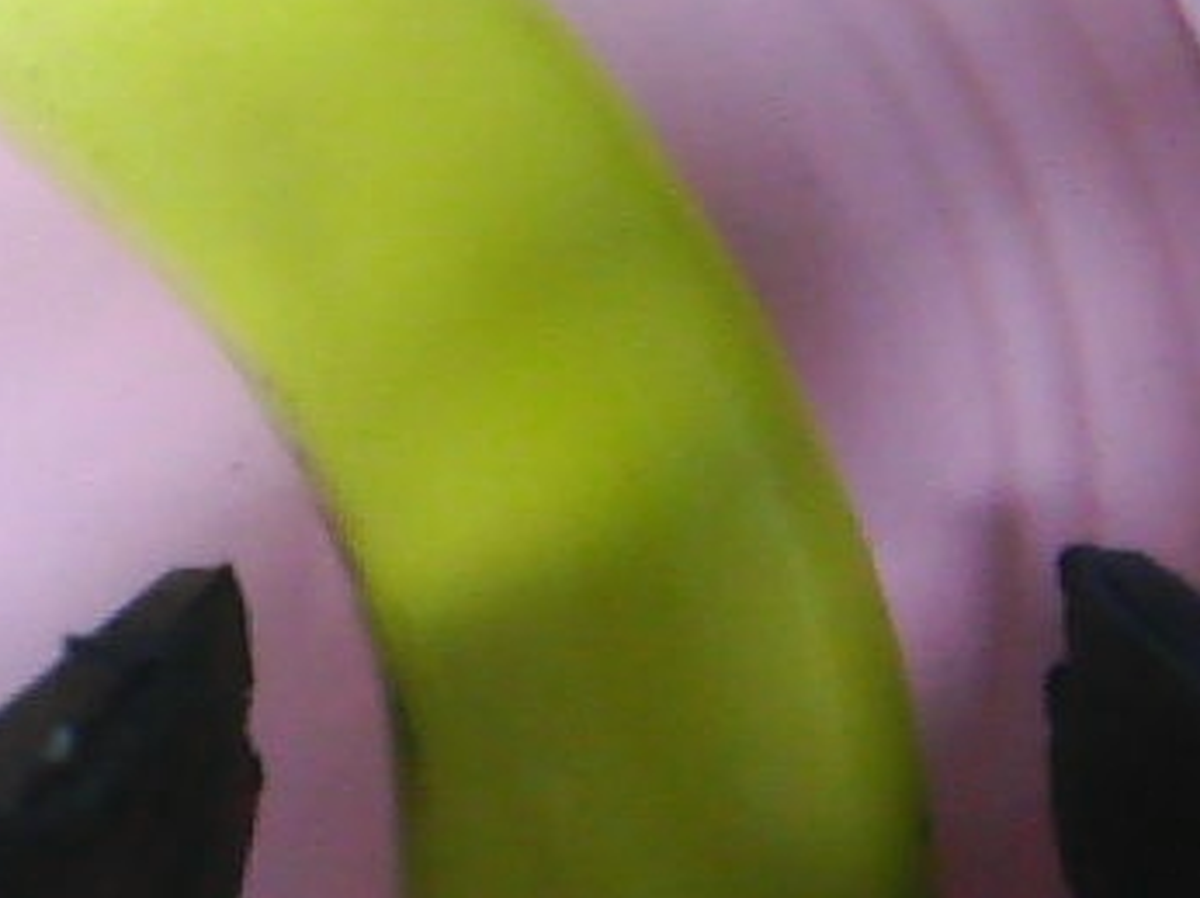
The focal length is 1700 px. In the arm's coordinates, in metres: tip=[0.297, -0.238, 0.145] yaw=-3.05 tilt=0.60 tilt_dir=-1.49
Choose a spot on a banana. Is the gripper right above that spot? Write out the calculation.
Banana: at (480, 351)
Spot straight below the gripper: (639, 759)
Offset right in the image ≈ -0.013 m
Offset up in the image ≈ 0.029 m
Image right, in the arm's axes = (cos(yaw), sin(yaw)) = (cos(-3.05), sin(-3.05)) = (-0.996, -0.091)
Image up, in the arm's axes = (-sin(yaw), cos(yaw)) = (0.091, -0.996)
Move = offset right × image right + offset up × image up = -0.013 × (-0.996, -0.091) + 0.029 × (0.091, -0.996) = (0.016, -0.028) m
Goal = tip + move = (0.297, -0.238) + (0.016, -0.028) = (0.313, -0.266) m
Distance to move = √(0.016² + (-0.028)²) = 0.032 m
Lined up (within 0.02 m)? 0.032 ≥ 0.02, so no
